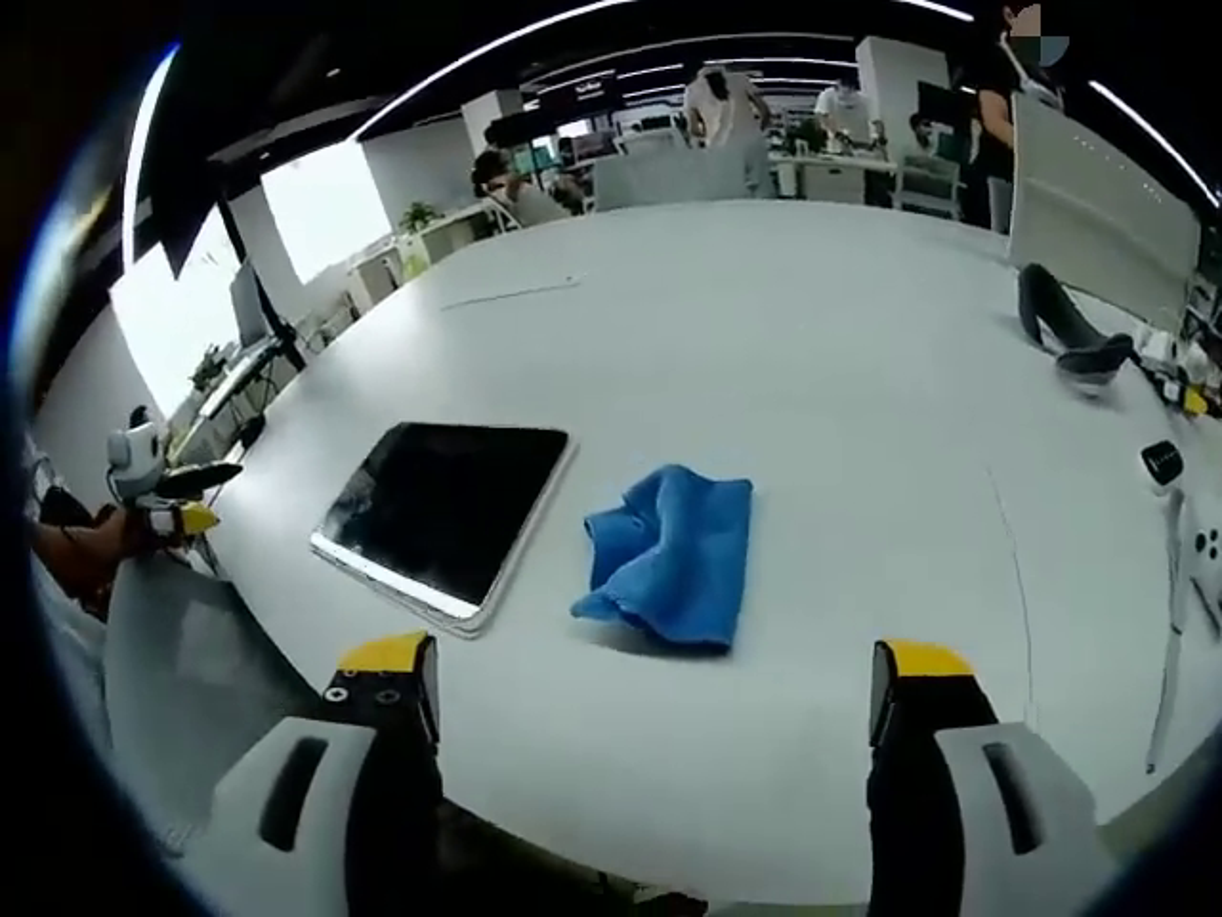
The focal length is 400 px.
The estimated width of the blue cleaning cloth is 0.08 m.
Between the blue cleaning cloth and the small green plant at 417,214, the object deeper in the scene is the small green plant.
